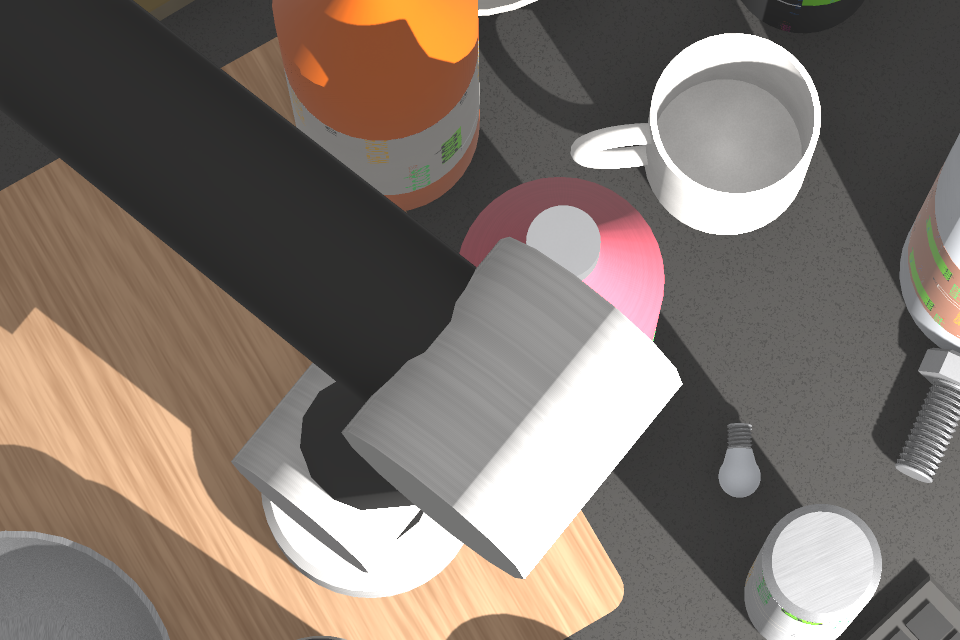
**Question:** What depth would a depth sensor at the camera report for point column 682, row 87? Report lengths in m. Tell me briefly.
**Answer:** It's about 1.92 m away.

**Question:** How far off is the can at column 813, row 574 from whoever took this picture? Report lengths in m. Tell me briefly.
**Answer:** 1.76 m.

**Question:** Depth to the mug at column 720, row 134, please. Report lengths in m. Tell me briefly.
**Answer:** About 1.93 m.

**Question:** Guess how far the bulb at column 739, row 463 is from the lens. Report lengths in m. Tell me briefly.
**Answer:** Roughly 1.89 m from the viewpoint.

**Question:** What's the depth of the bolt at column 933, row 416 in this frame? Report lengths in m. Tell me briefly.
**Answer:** 1.89 m from the camera.

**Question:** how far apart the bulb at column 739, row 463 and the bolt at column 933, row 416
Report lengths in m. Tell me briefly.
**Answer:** It comes to 0.09 m.

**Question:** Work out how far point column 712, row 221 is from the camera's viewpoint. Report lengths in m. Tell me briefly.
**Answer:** Estimated at 1.90 m.

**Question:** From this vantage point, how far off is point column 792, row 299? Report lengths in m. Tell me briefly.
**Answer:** Somewhere near 1.92 m.

